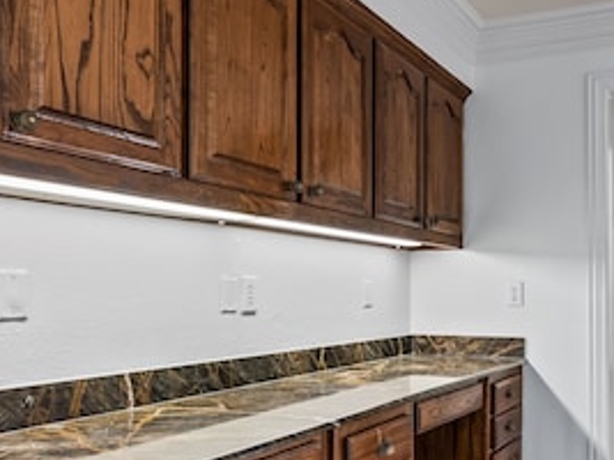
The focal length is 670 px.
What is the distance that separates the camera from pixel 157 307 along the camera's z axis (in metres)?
2.09

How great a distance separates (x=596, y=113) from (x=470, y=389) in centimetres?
151

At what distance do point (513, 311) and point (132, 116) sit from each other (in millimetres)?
2128

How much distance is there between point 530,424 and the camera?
121 inches

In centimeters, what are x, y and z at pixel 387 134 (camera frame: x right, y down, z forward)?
(33, -37, 269)

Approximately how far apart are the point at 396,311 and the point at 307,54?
147 cm

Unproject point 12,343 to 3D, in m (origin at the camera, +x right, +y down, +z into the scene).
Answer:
(-0.64, 0.27, 1.74)

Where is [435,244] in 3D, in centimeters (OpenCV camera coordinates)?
(61, 7, 310)

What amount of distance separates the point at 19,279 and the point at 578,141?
2.41 meters

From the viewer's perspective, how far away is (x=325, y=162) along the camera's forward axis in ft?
7.57

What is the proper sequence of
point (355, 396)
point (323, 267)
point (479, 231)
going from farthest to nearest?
point (479, 231) > point (323, 267) > point (355, 396)

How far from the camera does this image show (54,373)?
1.81 metres

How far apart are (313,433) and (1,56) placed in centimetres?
100

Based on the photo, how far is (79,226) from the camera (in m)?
1.91

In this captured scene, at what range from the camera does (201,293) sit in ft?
7.33

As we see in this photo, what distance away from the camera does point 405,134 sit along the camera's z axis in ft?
9.25

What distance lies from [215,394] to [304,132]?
864mm

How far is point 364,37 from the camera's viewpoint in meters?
2.57

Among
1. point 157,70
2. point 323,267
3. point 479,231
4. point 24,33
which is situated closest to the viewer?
point 24,33

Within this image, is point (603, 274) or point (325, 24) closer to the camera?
point (325, 24)

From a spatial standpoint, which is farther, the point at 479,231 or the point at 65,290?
the point at 479,231

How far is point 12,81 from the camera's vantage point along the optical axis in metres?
1.44

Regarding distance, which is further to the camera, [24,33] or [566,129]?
[566,129]
